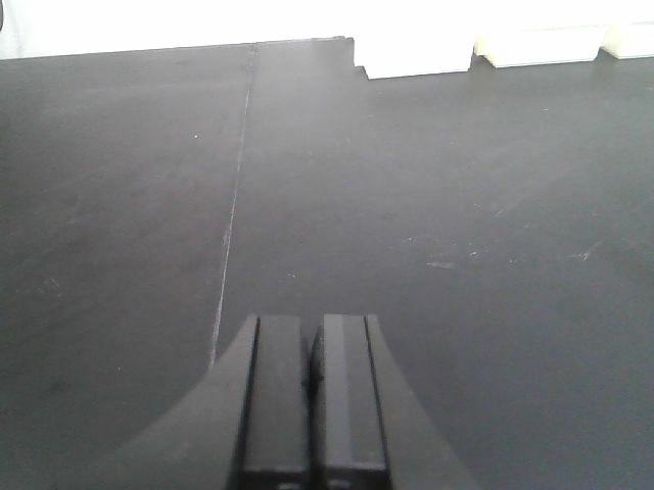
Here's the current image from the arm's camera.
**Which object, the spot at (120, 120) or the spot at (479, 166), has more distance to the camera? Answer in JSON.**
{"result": "spot at (120, 120)"}

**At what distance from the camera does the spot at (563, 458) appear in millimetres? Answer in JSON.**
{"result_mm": 229}

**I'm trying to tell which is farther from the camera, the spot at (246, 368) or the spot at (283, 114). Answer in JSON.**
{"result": "spot at (283, 114)"}

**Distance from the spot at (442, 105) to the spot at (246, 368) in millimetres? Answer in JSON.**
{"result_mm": 499}

